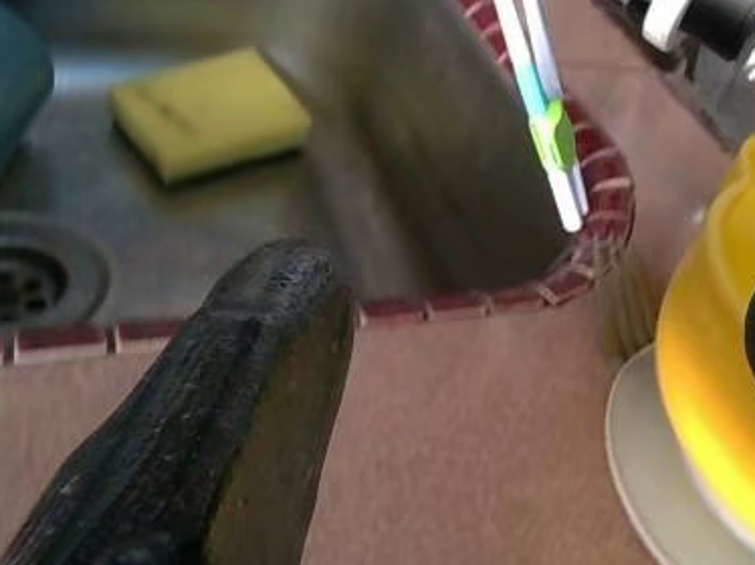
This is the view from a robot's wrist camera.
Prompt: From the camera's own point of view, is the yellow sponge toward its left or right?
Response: Left.

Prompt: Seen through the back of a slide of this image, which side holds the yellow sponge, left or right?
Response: Right.

